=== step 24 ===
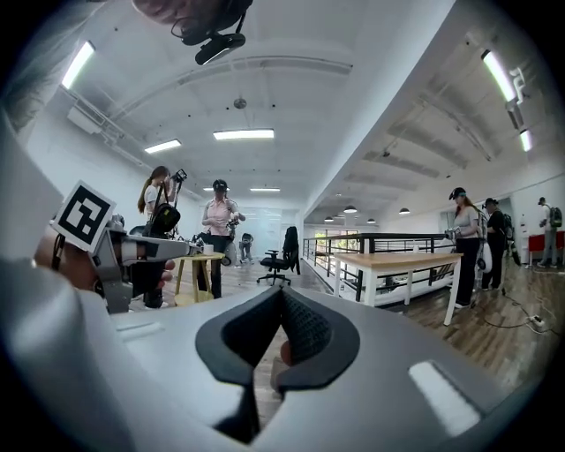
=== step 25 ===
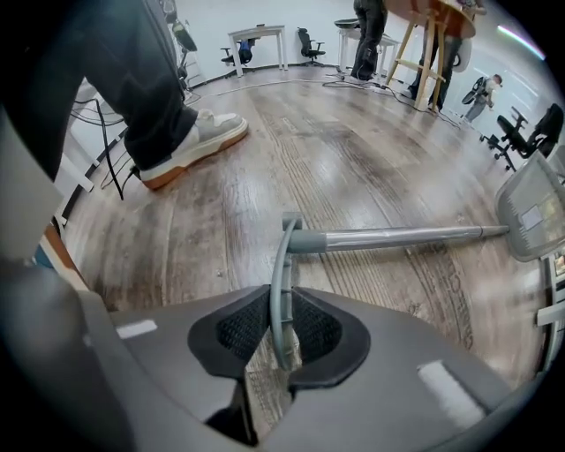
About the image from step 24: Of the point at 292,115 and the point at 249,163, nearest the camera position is the point at 292,115.
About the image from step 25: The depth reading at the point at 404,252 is 2.8 ft.
